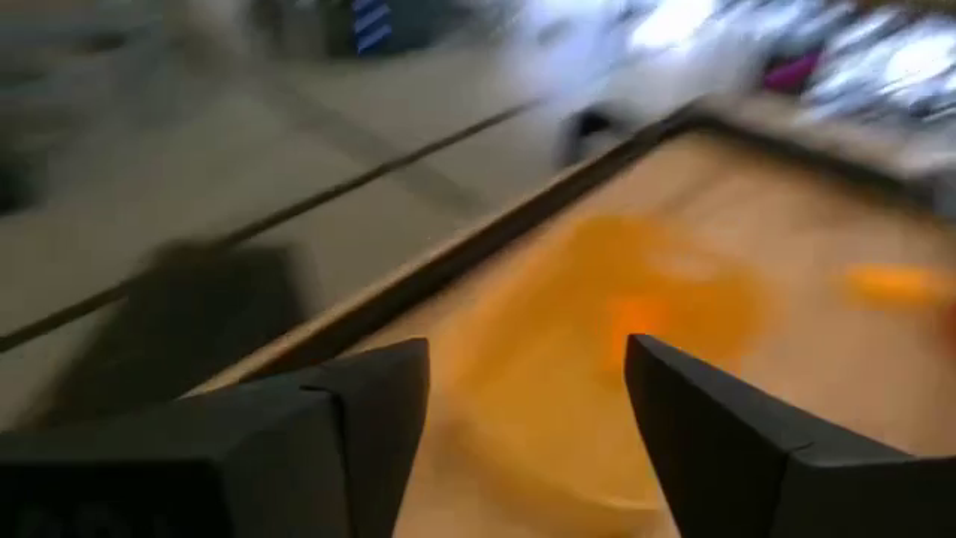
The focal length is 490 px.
Query: In this picture, how far from the camera is the small orange block at (895, 284)? Reply in plain English.
Result: The camera is 39.9 centimeters from the small orange block at (895, 284).
Query: Forward distance along the approach axis, fingertips to the blurry orange bin at (553, 359)? Reply in plain English.
Result: 21.0 centimeters more.
Query: For alignment with the blurry orange bin at (553, 359), how should the TCP move sideways and vertically in the tool frame? Reply in plain English.
Result: 4.0 centimeters right and 12.2 centimeters down.
Query: How far do I need to slide sideways to line up with the small orange block at (895, 284)? Reply in plain English.
Result: Roughly 33.3 centimeters right.
